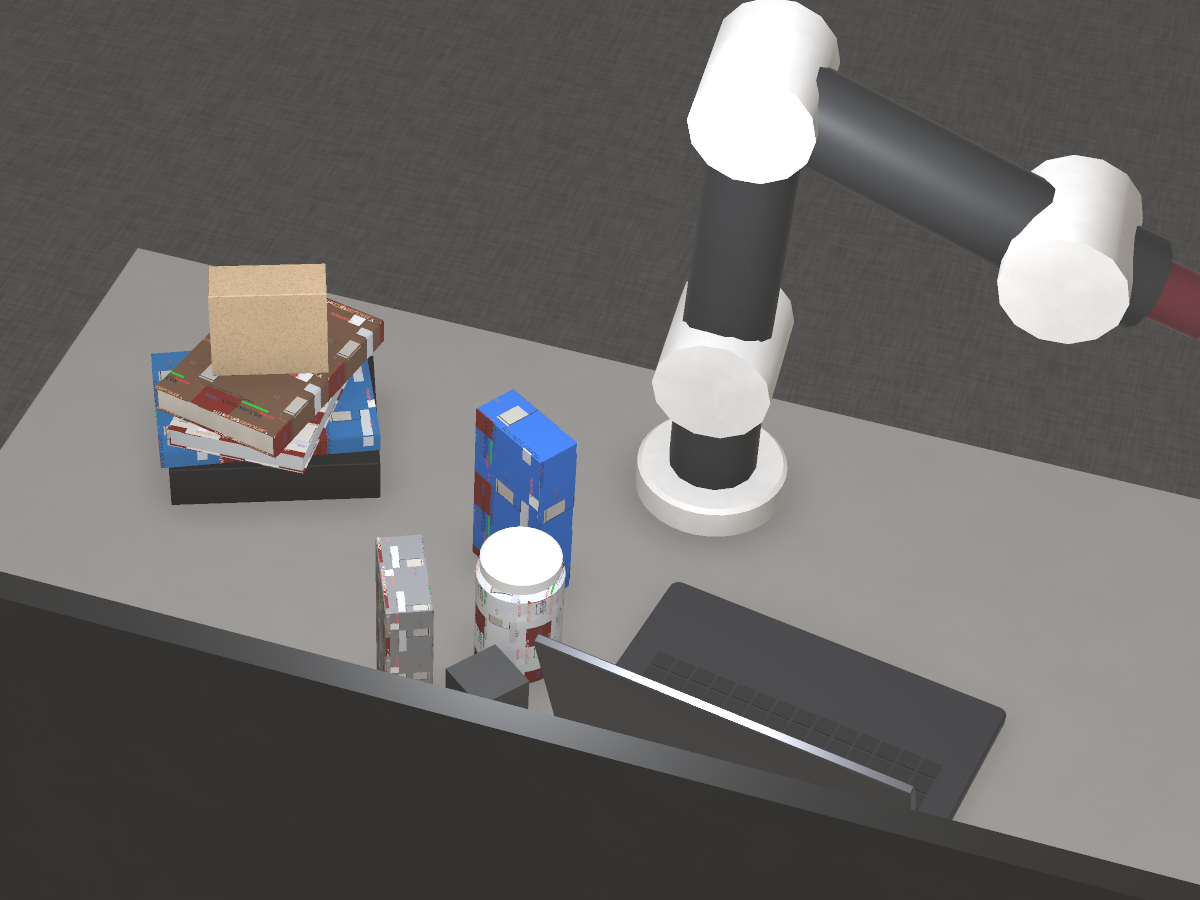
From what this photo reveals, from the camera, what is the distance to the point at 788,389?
12.789ft

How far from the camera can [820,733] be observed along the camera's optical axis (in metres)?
2.394

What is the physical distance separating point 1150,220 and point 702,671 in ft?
6.515

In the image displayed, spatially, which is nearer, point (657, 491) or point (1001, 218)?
point (1001, 218)

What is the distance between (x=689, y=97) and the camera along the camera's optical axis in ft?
14.364

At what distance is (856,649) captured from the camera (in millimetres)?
2483

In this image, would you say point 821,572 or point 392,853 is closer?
point 392,853

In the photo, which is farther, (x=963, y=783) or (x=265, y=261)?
(x=265, y=261)

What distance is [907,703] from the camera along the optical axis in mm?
2424

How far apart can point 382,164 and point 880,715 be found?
1.999 meters

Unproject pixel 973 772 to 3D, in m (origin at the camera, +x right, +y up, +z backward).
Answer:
(0.310, -0.268, -2.371)

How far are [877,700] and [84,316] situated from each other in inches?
72.02

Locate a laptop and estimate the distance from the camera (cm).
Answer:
(782, 697), 242.2 cm

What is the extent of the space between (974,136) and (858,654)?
201.8cm

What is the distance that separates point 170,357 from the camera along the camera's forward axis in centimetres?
262.5

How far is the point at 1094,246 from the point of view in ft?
7.291

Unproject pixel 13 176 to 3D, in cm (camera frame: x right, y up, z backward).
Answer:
(-85.4, 39.8, -415.7)

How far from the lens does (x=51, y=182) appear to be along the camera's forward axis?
13.618ft
